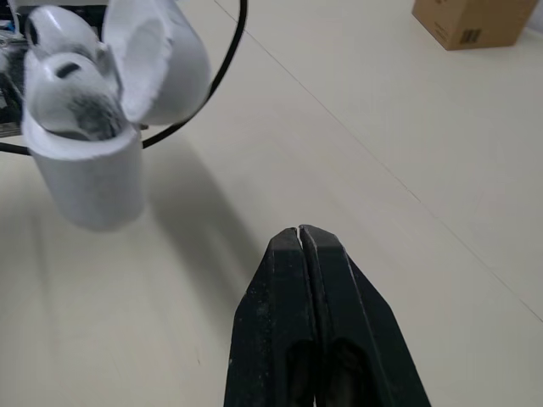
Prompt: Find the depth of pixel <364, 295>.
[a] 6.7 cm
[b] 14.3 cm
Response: a

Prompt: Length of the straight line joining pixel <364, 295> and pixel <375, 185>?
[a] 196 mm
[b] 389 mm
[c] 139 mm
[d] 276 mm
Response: d

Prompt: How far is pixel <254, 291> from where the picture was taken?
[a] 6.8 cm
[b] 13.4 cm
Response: a

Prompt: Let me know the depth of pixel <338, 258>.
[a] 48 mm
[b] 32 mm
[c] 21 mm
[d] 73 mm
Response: d

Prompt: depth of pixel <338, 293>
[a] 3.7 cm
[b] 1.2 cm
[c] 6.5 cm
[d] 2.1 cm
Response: c

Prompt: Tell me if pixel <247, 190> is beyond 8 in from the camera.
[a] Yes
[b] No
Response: a

